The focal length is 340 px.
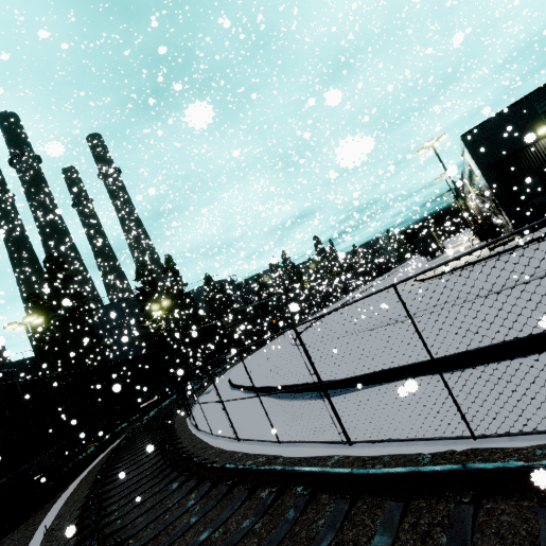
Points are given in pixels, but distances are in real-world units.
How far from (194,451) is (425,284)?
2061 centimetres

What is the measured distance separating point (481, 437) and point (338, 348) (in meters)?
9.88

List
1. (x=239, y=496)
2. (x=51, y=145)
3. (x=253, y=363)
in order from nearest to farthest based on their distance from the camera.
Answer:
(x=51, y=145)
(x=239, y=496)
(x=253, y=363)

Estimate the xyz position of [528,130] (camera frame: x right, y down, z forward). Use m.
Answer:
(16.13, -8.93, 21.76)

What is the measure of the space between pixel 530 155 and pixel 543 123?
1.91m

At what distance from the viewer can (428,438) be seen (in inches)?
177

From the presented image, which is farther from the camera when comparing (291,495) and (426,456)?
(291,495)

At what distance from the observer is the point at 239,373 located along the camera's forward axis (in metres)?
22.1

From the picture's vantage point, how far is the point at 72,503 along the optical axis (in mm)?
9855

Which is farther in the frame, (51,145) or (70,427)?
(70,427)

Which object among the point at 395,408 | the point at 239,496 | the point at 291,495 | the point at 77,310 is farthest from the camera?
the point at 77,310

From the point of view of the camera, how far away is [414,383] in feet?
13.6

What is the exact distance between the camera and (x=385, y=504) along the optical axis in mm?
3551

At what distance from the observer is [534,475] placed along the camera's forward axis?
8.38ft

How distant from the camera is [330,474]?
4.18m

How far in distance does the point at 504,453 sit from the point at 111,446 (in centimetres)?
1950

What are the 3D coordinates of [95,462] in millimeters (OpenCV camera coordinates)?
(-8108, 8714, 15324)

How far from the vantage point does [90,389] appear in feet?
63.2

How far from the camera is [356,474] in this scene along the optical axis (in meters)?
3.88

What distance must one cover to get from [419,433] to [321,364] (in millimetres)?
7441

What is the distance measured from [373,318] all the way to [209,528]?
16615 millimetres

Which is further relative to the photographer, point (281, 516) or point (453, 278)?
point (453, 278)

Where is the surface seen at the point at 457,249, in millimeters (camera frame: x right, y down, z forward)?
(23384, -2851, 43474)
